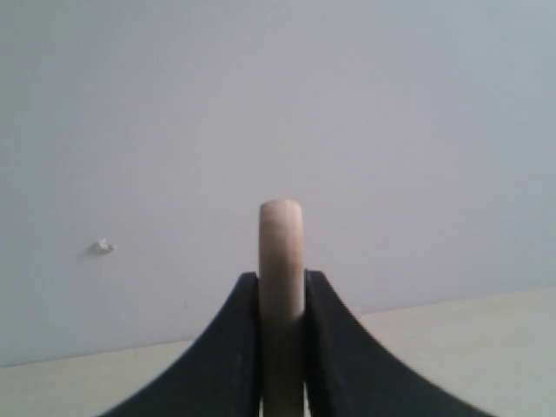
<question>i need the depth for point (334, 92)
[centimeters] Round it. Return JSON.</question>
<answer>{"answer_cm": 48}</answer>
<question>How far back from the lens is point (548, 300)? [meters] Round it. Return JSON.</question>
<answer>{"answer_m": 0.60}</answer>
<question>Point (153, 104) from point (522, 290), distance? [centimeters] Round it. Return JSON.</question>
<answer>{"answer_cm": 57}</answer>
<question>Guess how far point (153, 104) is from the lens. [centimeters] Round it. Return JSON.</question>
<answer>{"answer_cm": 43}</answer>
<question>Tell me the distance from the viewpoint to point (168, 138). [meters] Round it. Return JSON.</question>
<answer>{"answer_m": 0.45}</answer>
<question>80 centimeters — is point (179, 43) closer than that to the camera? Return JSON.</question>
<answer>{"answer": true}</answer>
